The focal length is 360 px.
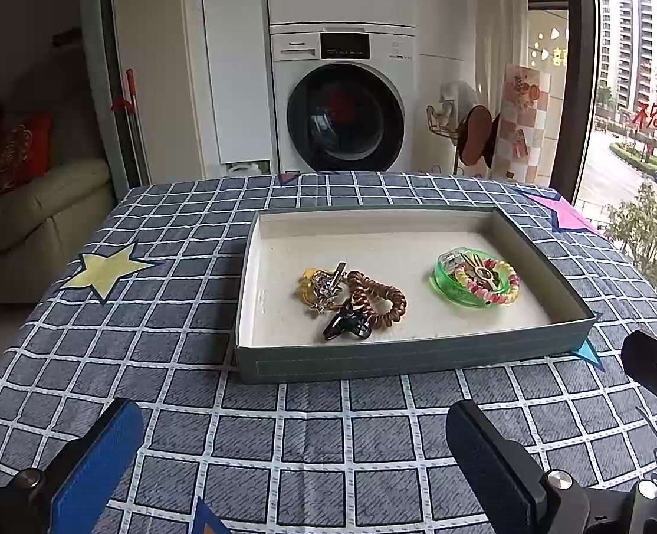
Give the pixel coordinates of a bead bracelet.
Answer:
[476,277]

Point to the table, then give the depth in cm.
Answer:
[183,341], 27.3 cm

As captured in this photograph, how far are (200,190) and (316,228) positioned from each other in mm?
254

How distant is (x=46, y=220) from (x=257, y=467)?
1.094m

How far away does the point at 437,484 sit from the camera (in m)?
0.176

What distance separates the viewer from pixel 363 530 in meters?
0.155

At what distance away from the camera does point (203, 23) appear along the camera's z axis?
1.176 metres

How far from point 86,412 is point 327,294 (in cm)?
21.4

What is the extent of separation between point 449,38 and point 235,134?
1044 millimetres

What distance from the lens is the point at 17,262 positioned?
87.8 centimetres

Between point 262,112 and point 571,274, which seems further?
point 262,112

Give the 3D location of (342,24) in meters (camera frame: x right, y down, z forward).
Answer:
(0.081, -0.970, 1.223)

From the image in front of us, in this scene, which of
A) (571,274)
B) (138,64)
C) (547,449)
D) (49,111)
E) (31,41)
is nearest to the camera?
(547,449)

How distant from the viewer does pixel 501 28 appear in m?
1.099

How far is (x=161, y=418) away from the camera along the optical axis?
210 millimetres

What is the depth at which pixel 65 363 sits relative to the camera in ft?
0.799

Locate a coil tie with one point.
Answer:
(398, 302)

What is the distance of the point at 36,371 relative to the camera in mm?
232

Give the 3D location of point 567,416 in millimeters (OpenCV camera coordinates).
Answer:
(178, 103, 208)

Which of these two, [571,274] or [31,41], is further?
[31,41]

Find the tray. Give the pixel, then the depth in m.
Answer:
(413, 359), 0.238 m
